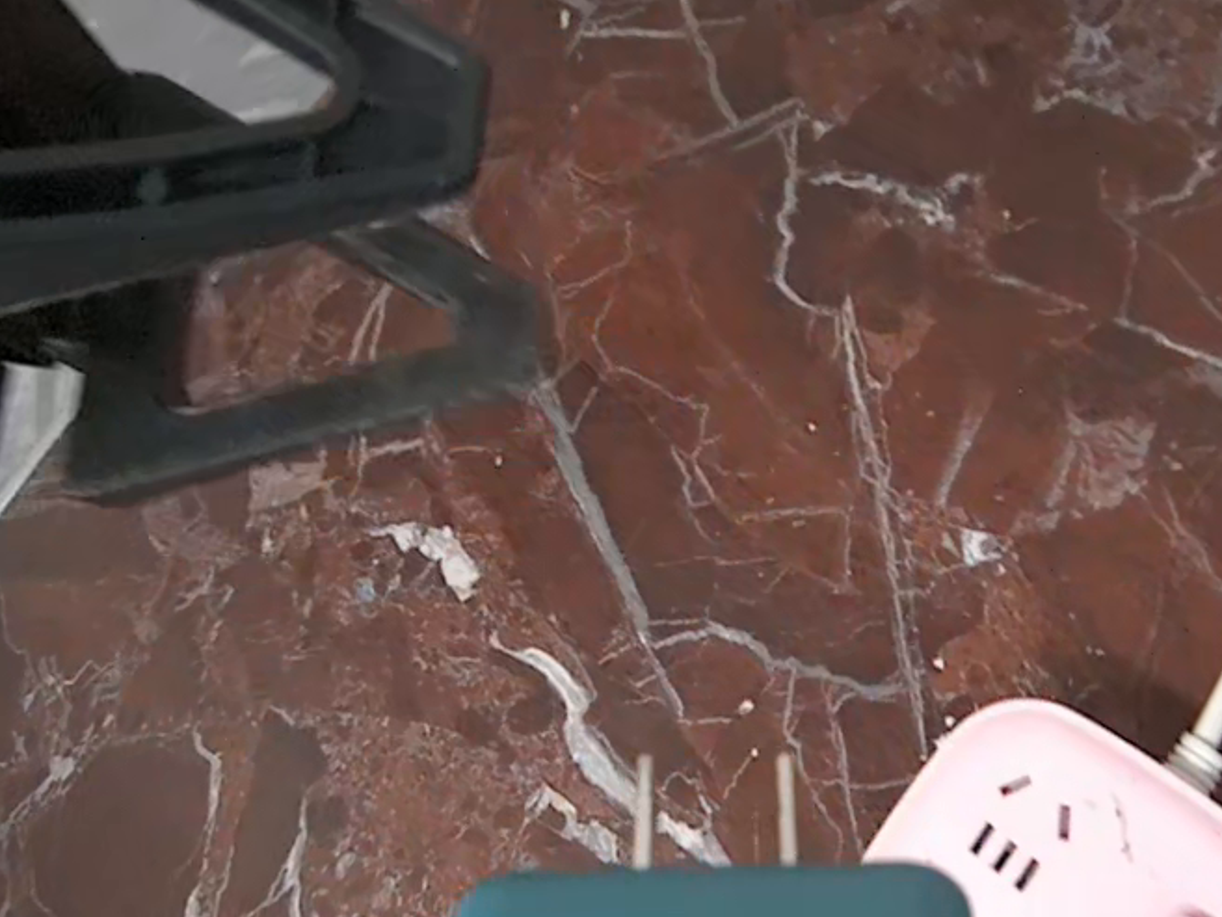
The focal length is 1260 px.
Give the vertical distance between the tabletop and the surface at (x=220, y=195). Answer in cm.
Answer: 25.7
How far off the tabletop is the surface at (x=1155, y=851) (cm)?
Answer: 3.1
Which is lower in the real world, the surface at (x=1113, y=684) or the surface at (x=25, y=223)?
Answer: surface at (x=1113, y=684)
